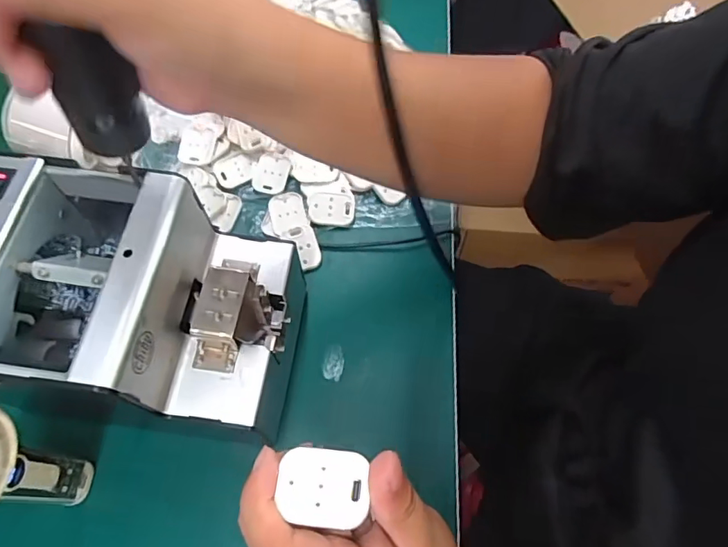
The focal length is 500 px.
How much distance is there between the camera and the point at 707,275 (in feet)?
0.783

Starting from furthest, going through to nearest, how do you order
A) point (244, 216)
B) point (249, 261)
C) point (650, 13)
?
point (650, 13) > point (244, 216) > point (249, 261)

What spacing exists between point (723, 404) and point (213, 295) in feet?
0.871

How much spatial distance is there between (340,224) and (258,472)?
0.255 meters

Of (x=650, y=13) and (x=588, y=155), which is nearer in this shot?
(x=588, y=155)

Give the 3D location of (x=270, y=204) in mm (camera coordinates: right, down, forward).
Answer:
(-81, -60, 434)

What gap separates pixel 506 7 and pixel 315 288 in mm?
755

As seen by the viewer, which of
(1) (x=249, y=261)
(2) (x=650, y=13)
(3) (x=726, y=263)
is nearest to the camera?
(3) (x=726, y=263)

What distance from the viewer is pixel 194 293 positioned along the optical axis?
12.64 inches

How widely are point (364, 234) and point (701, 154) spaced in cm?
25.3

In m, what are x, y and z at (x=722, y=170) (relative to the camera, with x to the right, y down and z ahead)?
(0.161, -0.046, 0.226)

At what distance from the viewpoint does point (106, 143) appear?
23.2 centimetres

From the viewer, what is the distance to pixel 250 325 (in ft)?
1.044

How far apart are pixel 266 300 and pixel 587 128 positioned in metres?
0.214

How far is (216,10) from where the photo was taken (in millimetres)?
189

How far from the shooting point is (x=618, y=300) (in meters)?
0.293

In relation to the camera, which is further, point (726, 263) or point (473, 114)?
point (473, 114)

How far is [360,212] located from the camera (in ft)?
1.431

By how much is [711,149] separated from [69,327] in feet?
1.285

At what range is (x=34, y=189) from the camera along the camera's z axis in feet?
0.946

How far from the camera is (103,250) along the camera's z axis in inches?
13.65

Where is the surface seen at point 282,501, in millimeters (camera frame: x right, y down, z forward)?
(-33, 93, 206)
